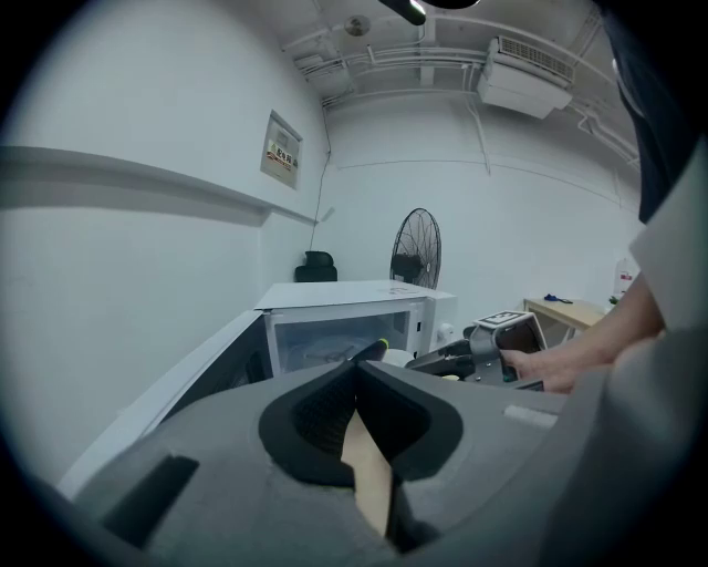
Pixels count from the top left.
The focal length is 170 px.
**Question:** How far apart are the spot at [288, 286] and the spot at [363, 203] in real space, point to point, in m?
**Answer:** 1.45 m.

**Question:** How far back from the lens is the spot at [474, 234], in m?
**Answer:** 1.41 m.

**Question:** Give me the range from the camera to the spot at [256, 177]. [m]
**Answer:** 0.87 m.

